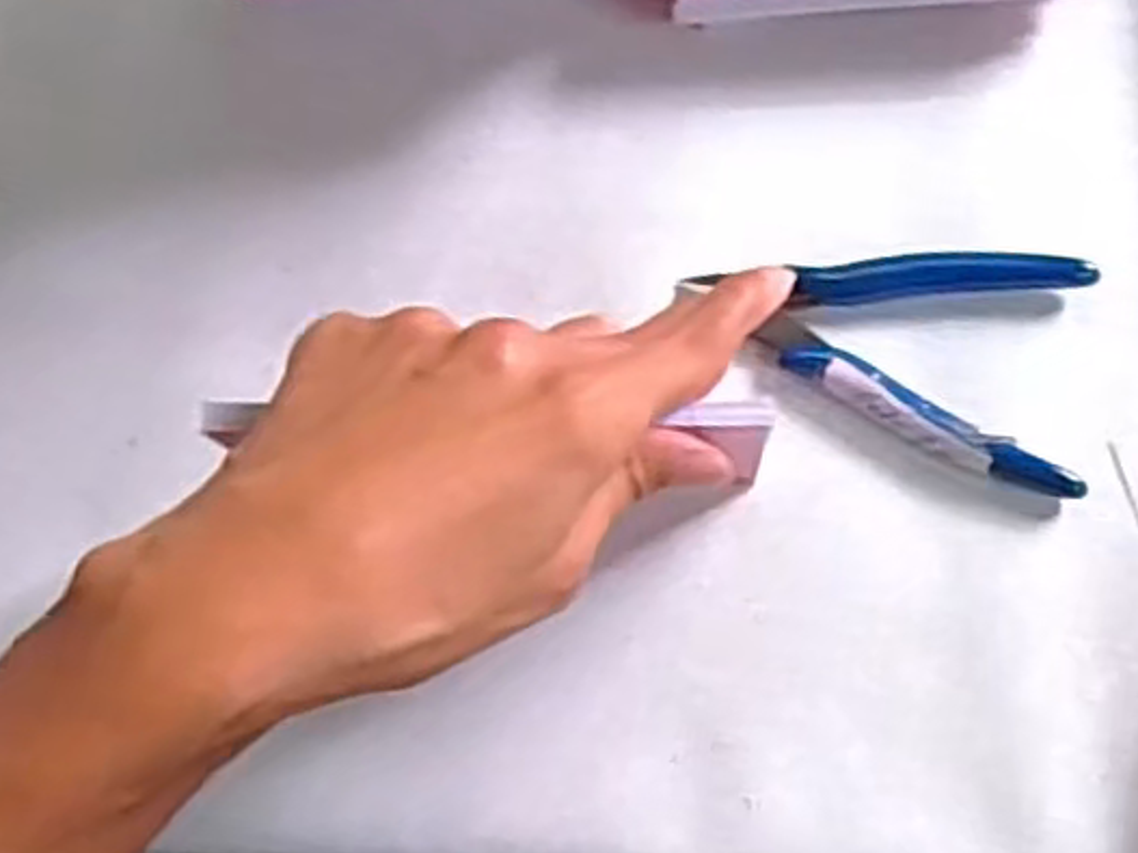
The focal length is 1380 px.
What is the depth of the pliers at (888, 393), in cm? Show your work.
Edge pixels: (793, 281), (1097, 281)
Actual size across the view ≈ 8.9 cm
Size in pixels = 1097 − 793 = 304 px
Distance = focal length × actual size / size in pixels = 1380 × 8.9 / 304 = 40.4 cm
